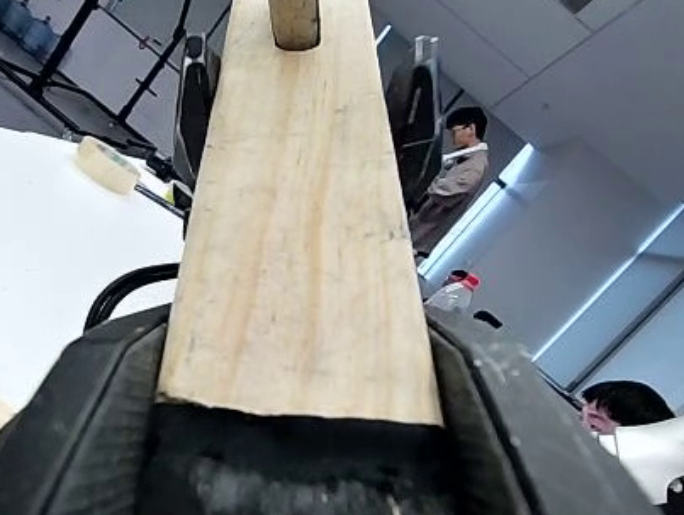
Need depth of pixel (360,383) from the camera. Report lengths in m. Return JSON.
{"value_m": 0.074}

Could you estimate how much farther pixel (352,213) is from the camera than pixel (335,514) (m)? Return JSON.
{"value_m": 0.034}

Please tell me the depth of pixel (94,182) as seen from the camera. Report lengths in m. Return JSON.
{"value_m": 0.865}

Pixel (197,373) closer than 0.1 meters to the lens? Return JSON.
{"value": true}

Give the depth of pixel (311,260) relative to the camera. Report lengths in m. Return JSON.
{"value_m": 0.090}

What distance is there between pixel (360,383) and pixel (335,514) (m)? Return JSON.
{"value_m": 0.018}

